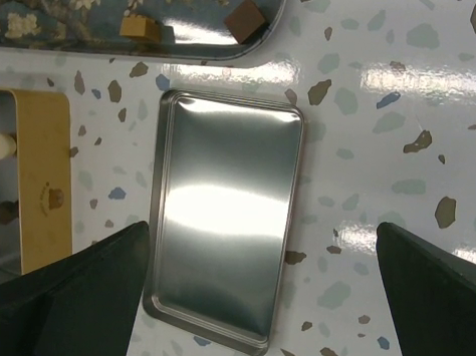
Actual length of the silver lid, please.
About 7.7 inches
